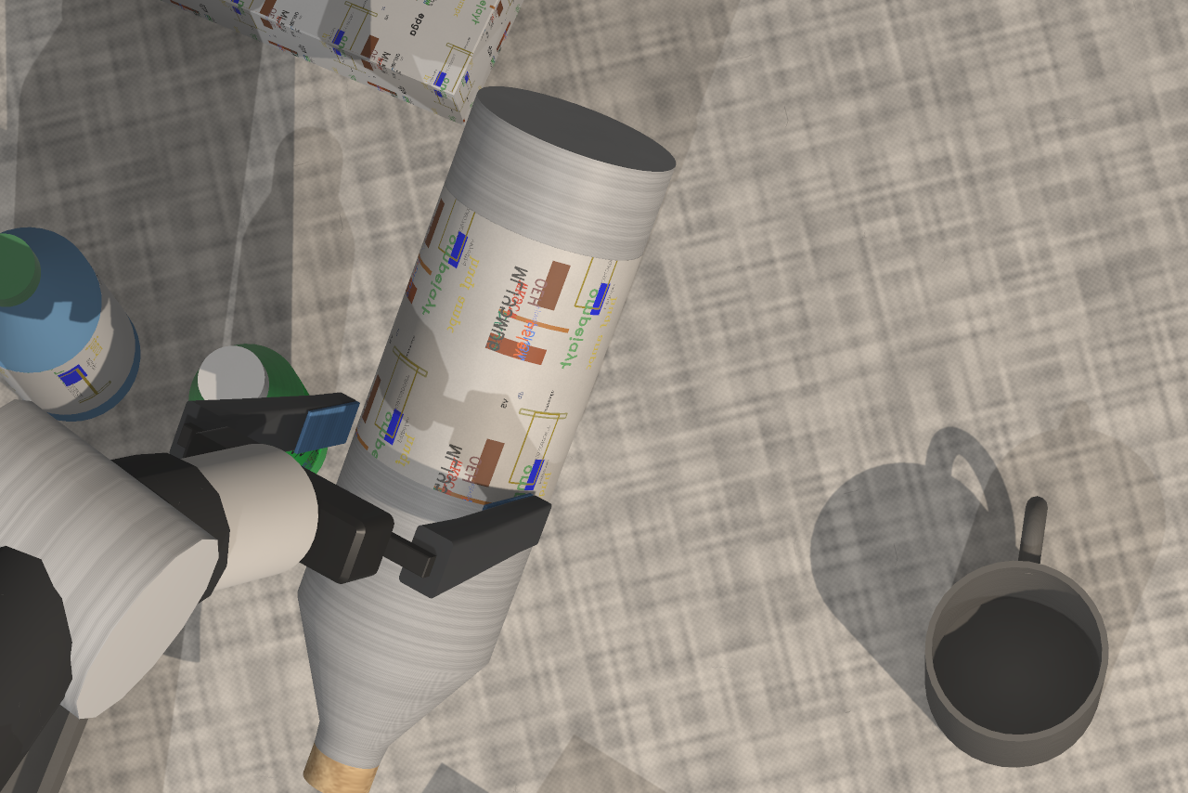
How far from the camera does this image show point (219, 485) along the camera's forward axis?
1610 mm

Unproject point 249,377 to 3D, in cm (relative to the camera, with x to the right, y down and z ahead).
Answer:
(-15.2, -0.8, 188.4)

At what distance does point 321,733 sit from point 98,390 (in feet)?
0.773

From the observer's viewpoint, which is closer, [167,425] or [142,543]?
[142,543]

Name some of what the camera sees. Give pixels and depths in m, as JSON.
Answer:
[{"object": "mug", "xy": [1015, 657], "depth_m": 1.956}]

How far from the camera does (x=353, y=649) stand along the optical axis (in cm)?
179.4

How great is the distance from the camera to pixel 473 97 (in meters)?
2.031

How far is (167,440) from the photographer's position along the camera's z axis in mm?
2014

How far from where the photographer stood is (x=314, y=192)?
2036 mm

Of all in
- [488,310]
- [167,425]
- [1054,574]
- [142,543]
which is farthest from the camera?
[167,425]

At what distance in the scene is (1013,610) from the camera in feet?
6.434

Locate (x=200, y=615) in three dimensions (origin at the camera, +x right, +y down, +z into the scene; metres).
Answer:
(-0.184, 0.102, 1.993)

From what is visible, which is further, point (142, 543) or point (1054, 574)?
point (1054, 574)

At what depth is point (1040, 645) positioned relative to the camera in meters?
1.956

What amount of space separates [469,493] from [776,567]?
0.826 feet

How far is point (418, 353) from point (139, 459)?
0.682ft

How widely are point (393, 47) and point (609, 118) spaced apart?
0.218 meters

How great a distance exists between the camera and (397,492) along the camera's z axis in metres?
1.775
